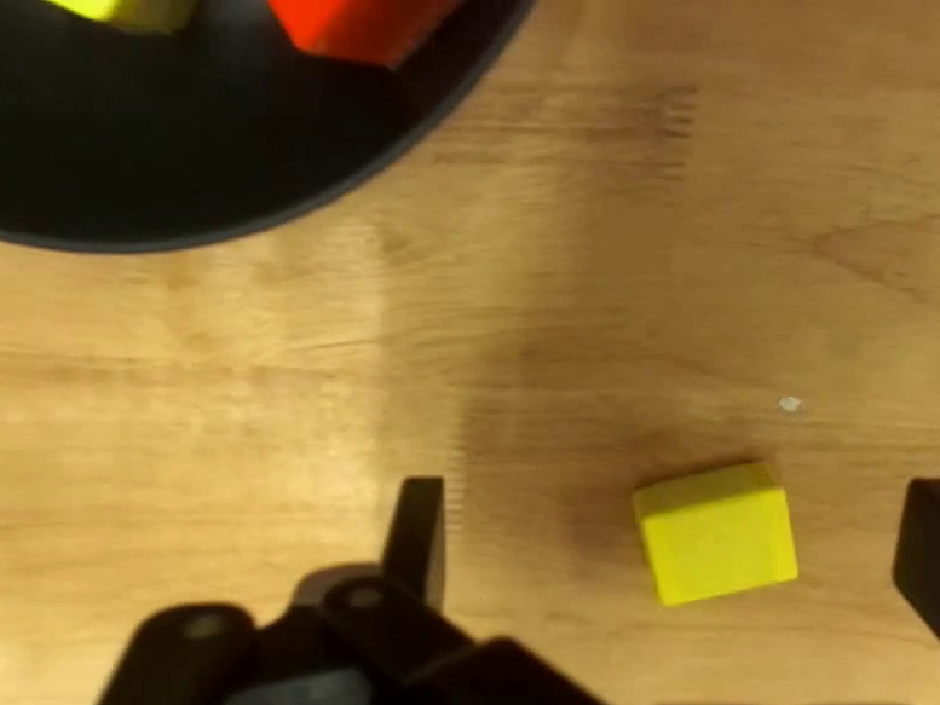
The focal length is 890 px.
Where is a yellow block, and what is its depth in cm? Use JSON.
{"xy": [724, 545], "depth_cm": 23.3}
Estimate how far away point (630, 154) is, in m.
0.212
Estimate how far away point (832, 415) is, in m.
0.239
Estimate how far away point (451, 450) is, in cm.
24.2
